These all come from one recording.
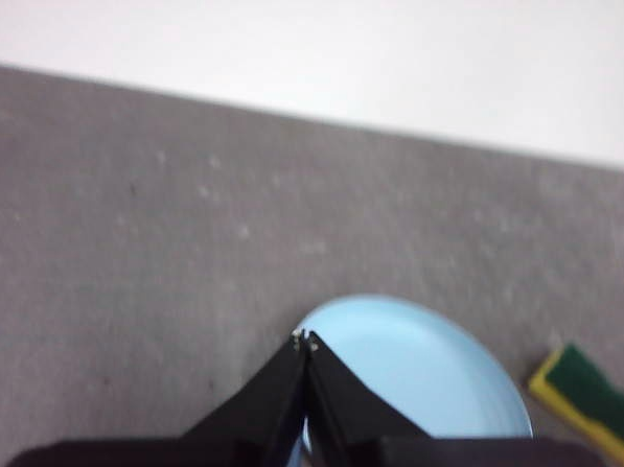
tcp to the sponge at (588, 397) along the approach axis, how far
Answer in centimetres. approximately 26 centimeters
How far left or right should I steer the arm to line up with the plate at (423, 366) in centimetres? right: 10 centimeters
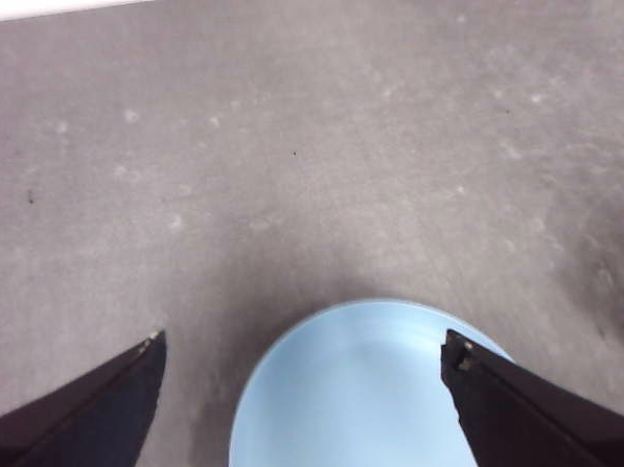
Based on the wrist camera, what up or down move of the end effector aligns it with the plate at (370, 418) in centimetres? down: 14 centimeters
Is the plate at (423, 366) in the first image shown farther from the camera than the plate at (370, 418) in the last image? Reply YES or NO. YES
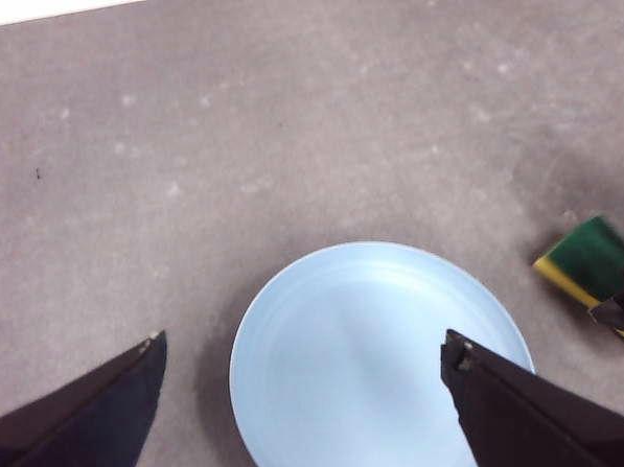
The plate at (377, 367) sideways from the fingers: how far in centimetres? right: 5 centimeters
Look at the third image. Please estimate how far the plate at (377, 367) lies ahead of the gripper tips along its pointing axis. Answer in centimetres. approximately 17 centimeters
